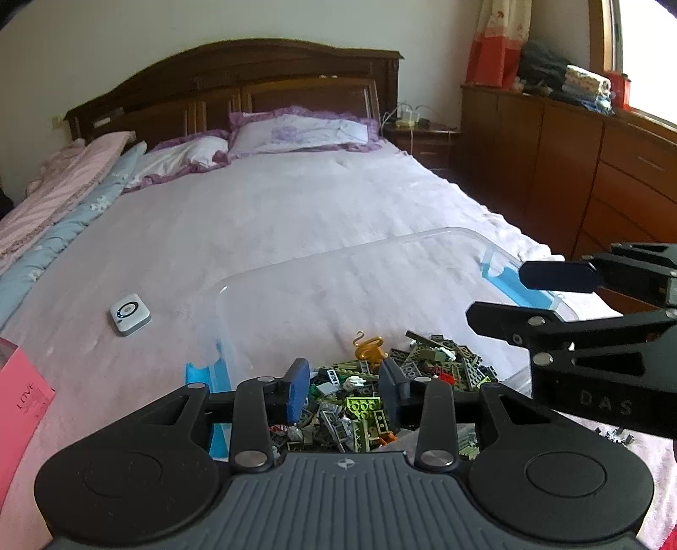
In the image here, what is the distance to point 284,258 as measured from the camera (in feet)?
1.852

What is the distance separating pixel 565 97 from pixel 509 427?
5.769 ft

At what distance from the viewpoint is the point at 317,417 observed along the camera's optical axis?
271 millimetres

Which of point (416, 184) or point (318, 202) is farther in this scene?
point (416, 184)

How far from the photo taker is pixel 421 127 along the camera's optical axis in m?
1.564

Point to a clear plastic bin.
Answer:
(423,241)

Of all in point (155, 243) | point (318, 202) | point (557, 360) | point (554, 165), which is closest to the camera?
point (557, 360)

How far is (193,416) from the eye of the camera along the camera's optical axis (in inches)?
2.87

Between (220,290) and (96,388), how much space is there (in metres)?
0.271

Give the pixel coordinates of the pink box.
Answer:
(21,394)

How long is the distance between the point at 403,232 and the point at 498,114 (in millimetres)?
1395

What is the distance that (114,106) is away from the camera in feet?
4.123

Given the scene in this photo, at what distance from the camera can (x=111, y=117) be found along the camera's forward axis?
1286 millimetres

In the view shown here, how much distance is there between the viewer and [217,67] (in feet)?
4.348

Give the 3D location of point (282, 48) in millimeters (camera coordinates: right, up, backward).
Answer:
(-351, 1335, -1344)

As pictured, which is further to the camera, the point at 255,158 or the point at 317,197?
the point at 255,158

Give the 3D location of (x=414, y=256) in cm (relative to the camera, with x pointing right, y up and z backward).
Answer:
(12.1, 6.0, -55.1)

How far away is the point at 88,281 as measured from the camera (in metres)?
0.525

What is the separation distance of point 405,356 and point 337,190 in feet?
2.071
